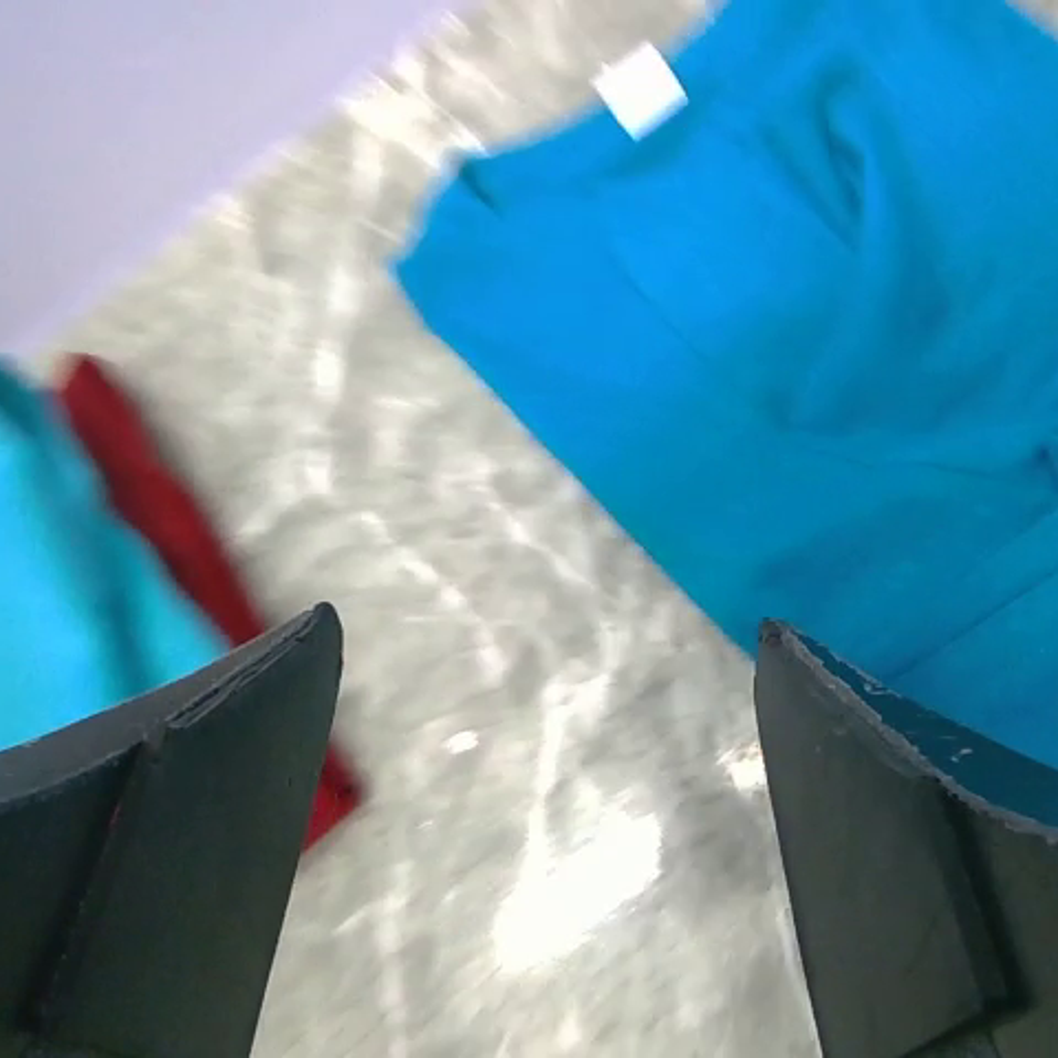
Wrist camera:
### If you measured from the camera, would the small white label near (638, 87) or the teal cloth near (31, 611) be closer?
teal cloth

